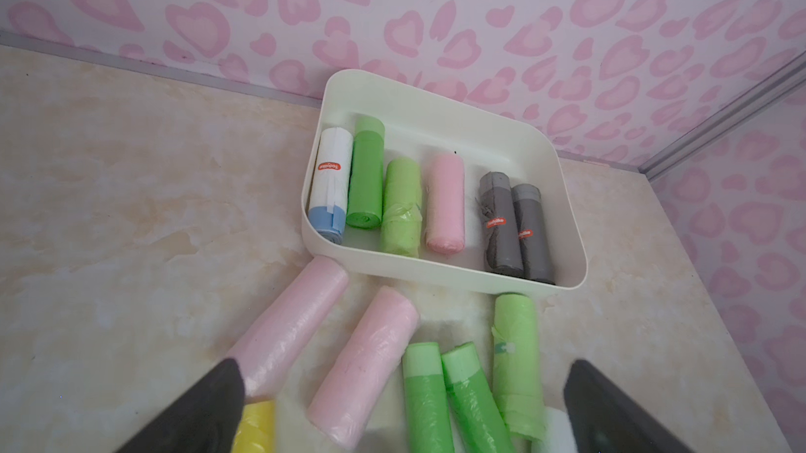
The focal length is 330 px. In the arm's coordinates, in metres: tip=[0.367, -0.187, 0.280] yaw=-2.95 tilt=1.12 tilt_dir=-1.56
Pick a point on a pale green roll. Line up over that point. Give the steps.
Pale green roll: pixel (517, 363)
Spot straight below the gripper: (300, 421)
Error right in the picture: about 0.212 m
Error up in the picture: about 0.048 m
Picture right, in the arm's axes = (cos(yaw), sin(yaw)) = (cos(-2.95), sin(-2.95)) = (-0.982, -0.190)
Picture up, in the arm's axes = (-sin(yaw), cos(yaw)) = (0.190, -0.982)
Move = error right * picture right + error up * picture up = 0.212 * (-0.982, -0.190) + 0.048 * (0.190, -0.982) = (-0.199, -0.087) m
Goal = tip + move = (0.367, -0.187) + (-0.199, -0.087) = (0.168, -0.274) m
Length of the move = sqrt((-0.199)^2 + (-0.087)^2) = 0.217 m
Lined up before moving (within 0.02 m)? 0.217 >= 0.02, so no
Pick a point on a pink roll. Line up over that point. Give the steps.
Pink roll: pixel (369, 357)
Spot straight below the gripper: (300, 421)
Error right in the picture: about 0.049 m
Error up in the picture: about 0.046 m
Picture right, in the arm's axes = (cos(yaw), sin(yaw)) = (cos(-2.95), sin(-2.95)) = (-0.982, -0.190)
Picture up, in the arm's axes = (-sin(yaw), cos(yaw)) = (0.190, -0.982)
Move = error right * picture right + error up * picture up = 0.049 * (-0.982, -0.190) + 0.046 * (0.190, -0.982) = (-0.039, -0.054) m
Goal = tip + move = (0.367, -0.187) + (-0.039, -0.054) = (0.328, -0.241) m
Length of the move = sqrt((-0.039)^2 + (-0.054)^2) = 0.067 m
Lined up before moving (within 0.02 m)? 0.067 >= 0.02, so no
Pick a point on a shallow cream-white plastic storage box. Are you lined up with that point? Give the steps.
Shallow cream-white plastic storage box: pixel (431, 124)
Spot straight below the gripper: (300, 421)
Error right in the picture: about 0.132 m
Error up in the picture: about 0.366 m
Picture right, in the arm's axes = (cos(yaw), sin(yaw)) = (cos(-2.95), sin(-2.95)) = (-0.982, -0.190)
Picture up, in the arm's axes = (-sin(yaw), cos(yaw)) = (0.190, -0.982)
Move = error right * picture right + error up * picture up = 0.132 * (-0.982, -0.190) + 0.366 * (0.190, -0.982) = (-0.060, -0.384) m
Goal = tip + move = (0.367, -0.187) + (-0.060, -0.384) = (0.307, -0.571) m
Length of the move = sqrt((-0.060)^2 + (-0.384)^2) = 0.389 m
Lined up (within 0.02 m)? 0.389 >= 0.02, so no
